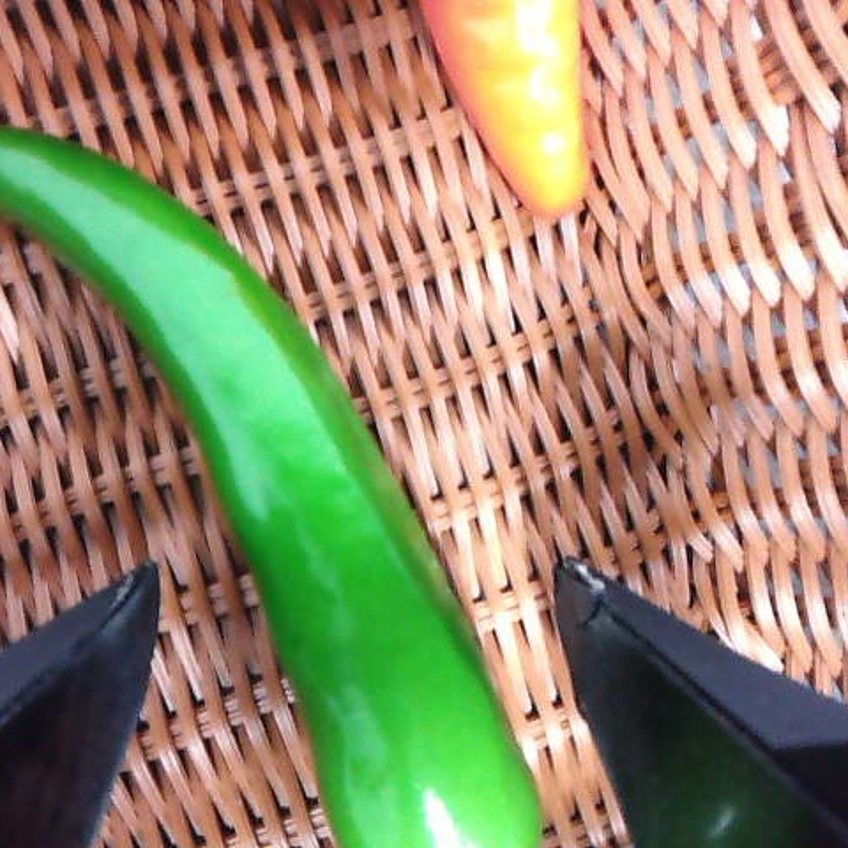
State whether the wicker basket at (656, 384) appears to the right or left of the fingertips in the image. right
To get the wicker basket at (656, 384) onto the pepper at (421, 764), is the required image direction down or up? down
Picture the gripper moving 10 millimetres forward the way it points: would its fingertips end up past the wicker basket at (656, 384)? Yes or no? No
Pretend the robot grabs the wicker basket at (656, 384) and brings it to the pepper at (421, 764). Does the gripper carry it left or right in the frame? left
